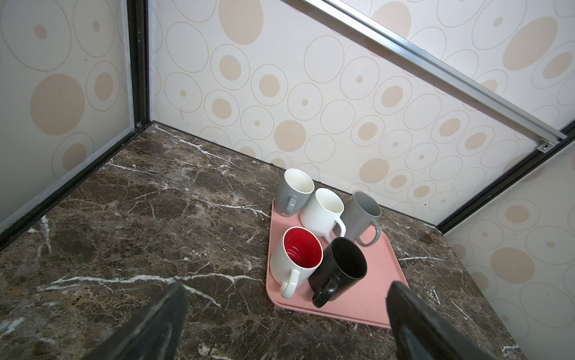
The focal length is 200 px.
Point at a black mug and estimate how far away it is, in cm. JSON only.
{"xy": [338, 280], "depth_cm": 35.8}
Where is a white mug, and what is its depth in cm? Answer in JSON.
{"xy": [298, 254], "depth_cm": 43.0}
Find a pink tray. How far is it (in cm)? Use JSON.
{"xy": [360, 305], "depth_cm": 43.2}
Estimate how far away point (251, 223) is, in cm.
47.3
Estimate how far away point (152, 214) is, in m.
0.394
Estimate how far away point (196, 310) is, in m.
0.315
